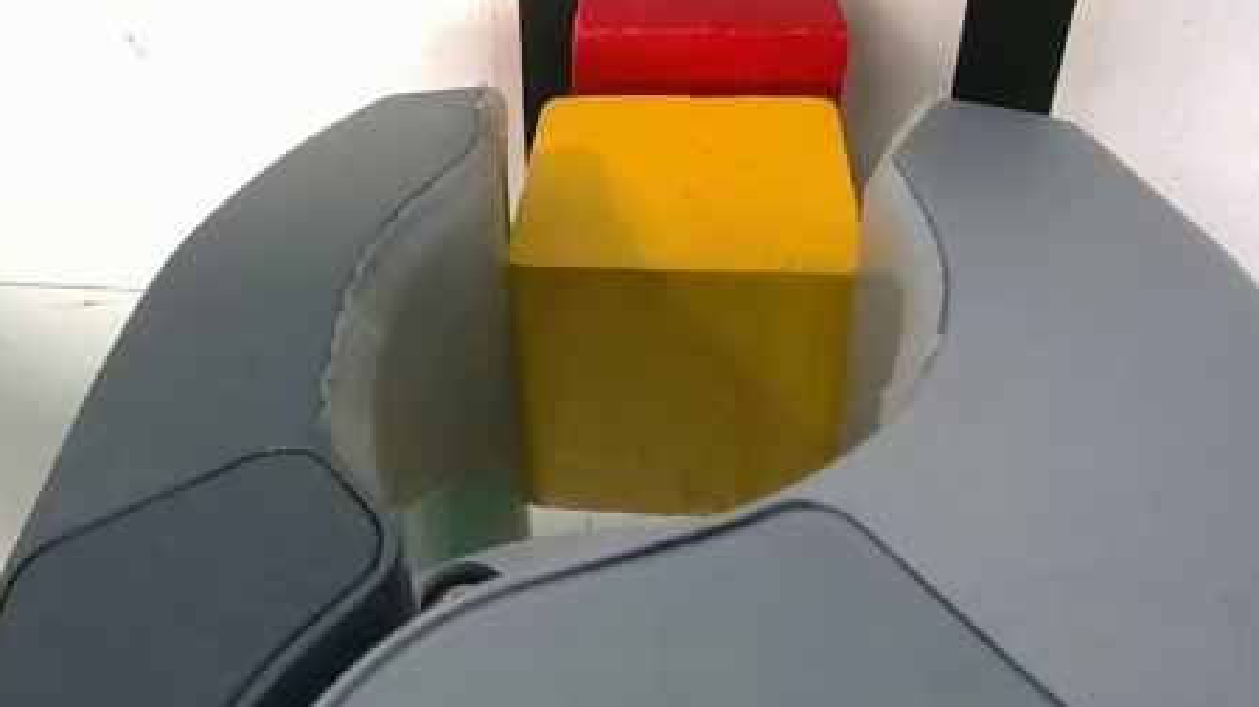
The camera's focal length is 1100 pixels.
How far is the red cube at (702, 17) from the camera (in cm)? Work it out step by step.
True span ≈ 3.9 cm
Endpoints: (579, 15), (842, 21)
Span in pixels = √((842 − 579)² + (21 − 15)²) = 263 px
Depth = focal length × true span ÷ span in pixels = 1100 × 3.9 ÷ 263 = 16.3 cm
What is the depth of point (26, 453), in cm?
28.5
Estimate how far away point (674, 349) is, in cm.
12.3
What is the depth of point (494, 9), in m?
0.204
